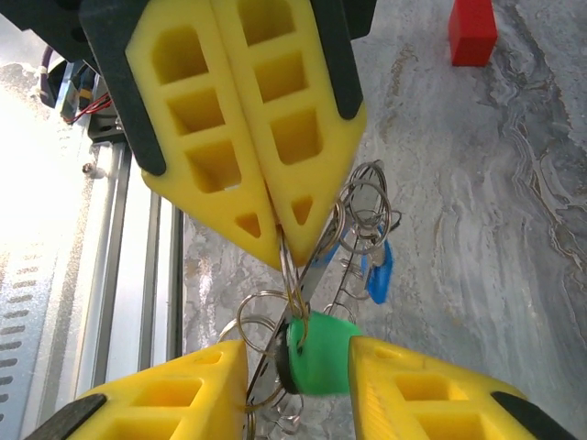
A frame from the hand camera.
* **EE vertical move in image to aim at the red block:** up
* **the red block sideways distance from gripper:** right: 151 mm
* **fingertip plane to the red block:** 275 mm
